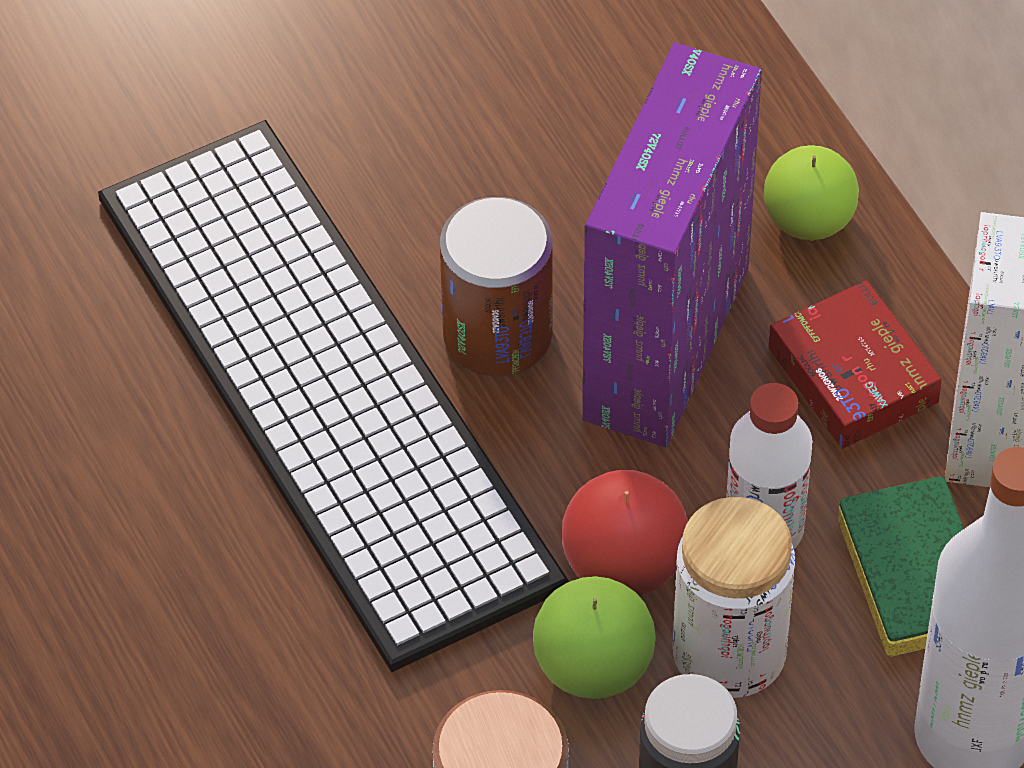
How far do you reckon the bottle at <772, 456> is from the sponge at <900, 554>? 0.4 feet
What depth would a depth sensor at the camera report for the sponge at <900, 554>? 8.8 feet
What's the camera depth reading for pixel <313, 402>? 9.0 feet
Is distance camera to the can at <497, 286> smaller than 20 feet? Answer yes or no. Yes
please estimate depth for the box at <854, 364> 9.0 feet
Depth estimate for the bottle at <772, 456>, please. 8.6 feet
